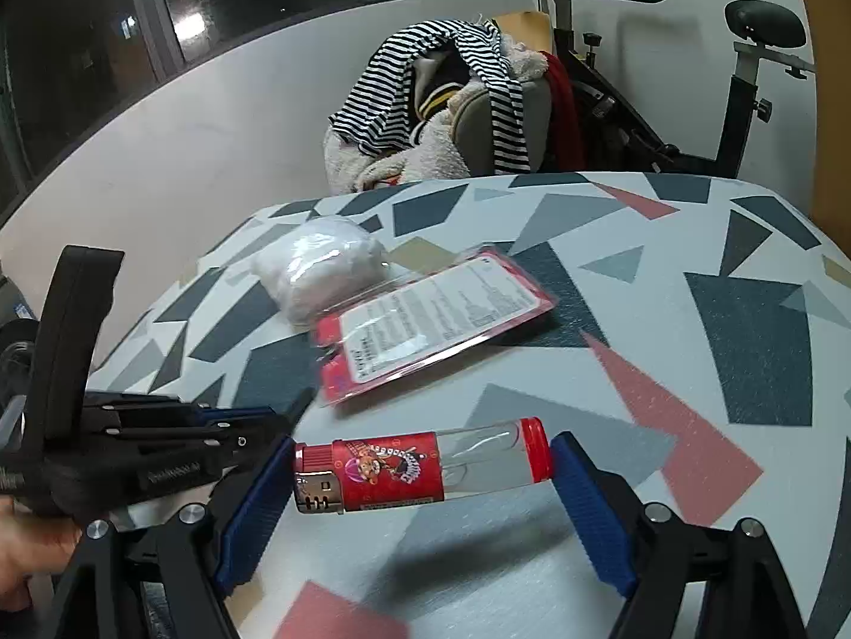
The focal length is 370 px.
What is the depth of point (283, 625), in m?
0.126
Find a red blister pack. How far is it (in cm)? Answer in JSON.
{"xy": [431, 324], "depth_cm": 24.2}
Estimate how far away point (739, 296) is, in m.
0.195
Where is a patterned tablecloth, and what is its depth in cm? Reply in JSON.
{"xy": [725, 342], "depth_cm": 17.3}
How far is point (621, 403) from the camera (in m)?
0.171
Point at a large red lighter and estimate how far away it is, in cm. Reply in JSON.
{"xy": [401, 468], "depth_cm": 10.6}
